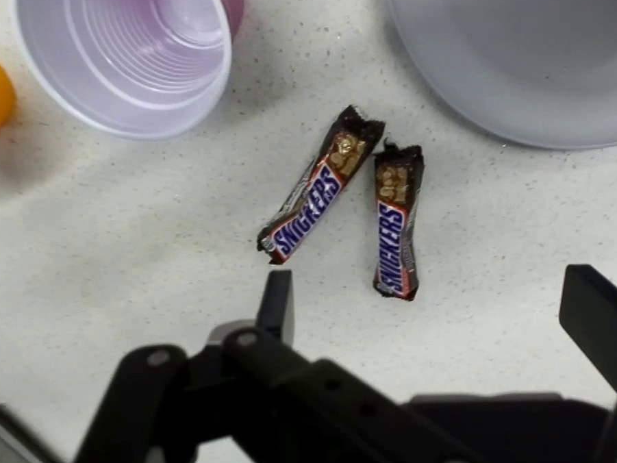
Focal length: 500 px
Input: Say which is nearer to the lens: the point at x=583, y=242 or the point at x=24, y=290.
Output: The point at x=583, y=242
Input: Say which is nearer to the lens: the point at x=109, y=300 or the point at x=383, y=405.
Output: The point at x=383, y=405
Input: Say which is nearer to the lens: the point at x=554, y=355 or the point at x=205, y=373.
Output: The point at x=205, y=373
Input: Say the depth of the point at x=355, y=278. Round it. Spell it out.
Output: Forty-two centimetres
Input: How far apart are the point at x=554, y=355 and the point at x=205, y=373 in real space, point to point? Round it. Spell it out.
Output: Forty-two centimetres
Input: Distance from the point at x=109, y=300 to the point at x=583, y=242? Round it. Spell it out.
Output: Forty centimetres
